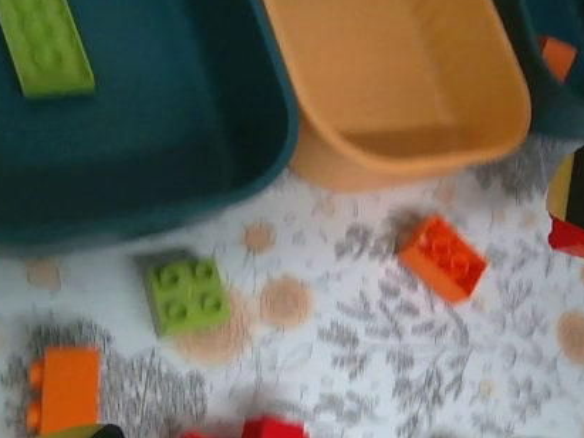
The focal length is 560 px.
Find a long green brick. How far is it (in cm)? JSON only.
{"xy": [40, 29], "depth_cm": 26.5}
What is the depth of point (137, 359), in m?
0.256
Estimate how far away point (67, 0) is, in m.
0.290
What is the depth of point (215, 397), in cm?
26.7
